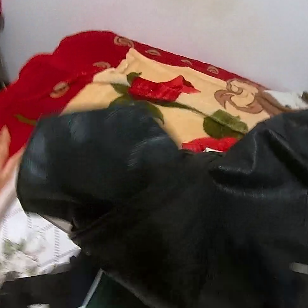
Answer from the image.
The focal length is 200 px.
How far does the rose-patterned blanket near (203,93) lie from the point of view of this shot? Report lengths in metres.
Answer: Close to 0.479 m.
How much farther than the point at (174,59) is the point at (47,50) from the camera? Report lengths in metres.
Answer: It's 0.248 m farther away.
Find the depth of the point at (164,31). Report lengths in metres.
Answer: It's roughly 0.609 m from the lens.
